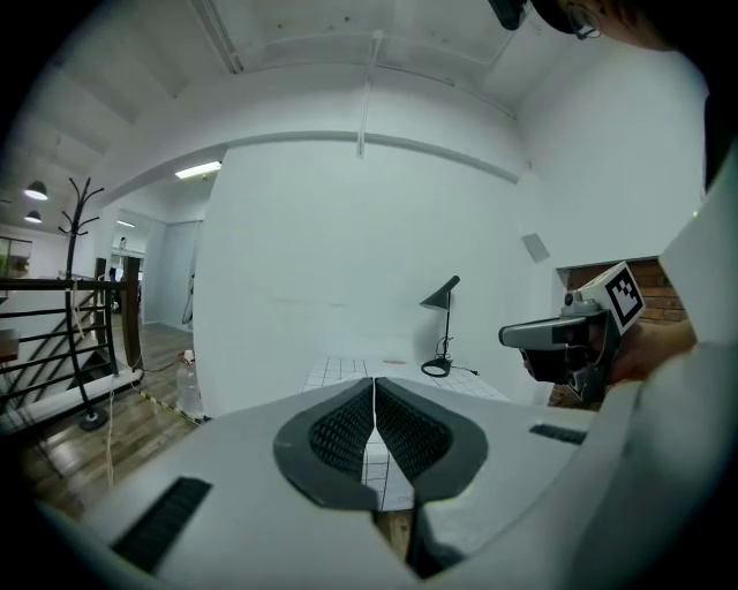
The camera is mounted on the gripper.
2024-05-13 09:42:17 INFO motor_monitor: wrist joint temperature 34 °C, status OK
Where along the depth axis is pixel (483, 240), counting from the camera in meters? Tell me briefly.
Around 1.018 m.
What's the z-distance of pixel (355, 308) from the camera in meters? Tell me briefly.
0.963 m from the camera.
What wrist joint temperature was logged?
The logged wrist joint temperature was 34 °C.
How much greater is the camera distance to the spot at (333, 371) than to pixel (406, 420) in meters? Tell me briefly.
0.677 m farther.
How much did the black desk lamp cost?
The photo doesn't show what the lamp cost, so I can't tell.
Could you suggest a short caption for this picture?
Gripper's view of a bright white room
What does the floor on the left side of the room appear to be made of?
It looks like wooden planks, or something made to look like them.
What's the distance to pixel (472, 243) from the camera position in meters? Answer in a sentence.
The camera is 1.011 m from pixel (472, 243).
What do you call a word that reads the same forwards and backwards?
A palindrome
